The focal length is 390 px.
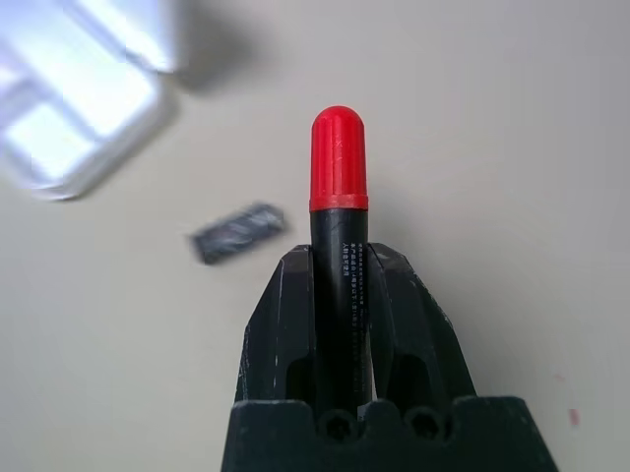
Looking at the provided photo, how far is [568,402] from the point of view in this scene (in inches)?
7.59

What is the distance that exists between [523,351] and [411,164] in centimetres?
11.5

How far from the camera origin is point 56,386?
0.18m

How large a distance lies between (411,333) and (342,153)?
5.9 centimetres

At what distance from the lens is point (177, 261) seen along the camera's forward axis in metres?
0.20

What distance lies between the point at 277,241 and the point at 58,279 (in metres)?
0.11

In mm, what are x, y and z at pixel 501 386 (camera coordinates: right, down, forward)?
(97, 77, 194)

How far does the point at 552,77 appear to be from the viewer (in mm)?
236

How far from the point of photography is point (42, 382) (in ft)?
0.60

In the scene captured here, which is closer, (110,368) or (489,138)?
(110,368)

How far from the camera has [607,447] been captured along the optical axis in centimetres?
18.9

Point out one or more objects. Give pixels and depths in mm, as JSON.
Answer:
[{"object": "marker", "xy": [338, 157], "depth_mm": 117}]

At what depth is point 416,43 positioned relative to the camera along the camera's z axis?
23.7cm

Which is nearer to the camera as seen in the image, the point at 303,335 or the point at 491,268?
the point at 303,335

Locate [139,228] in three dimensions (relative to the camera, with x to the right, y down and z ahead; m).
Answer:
(-0.090, -0.003, 0.204)

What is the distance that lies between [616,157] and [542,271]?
87mm

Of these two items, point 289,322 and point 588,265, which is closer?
point 289,322

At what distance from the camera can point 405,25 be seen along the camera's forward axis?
24.0 centimetres
